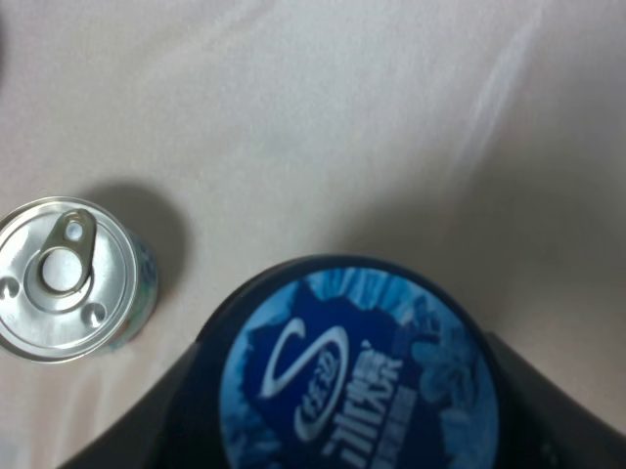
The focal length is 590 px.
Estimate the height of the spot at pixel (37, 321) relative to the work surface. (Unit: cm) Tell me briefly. Its height is 3.5 centimetres.
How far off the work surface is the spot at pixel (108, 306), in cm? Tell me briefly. Its height is 3.3 centimetres.
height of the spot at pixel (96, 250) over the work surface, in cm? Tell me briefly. Its height is 3.6 centimetres.
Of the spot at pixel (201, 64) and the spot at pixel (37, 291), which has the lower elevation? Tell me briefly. It's the spot at pixel (201, 64).
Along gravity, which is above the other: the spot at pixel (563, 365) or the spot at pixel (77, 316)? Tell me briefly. It's the spot at pixel (77, 316).
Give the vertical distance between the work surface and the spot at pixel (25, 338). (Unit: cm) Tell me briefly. Its height is 3.4 centimetres.
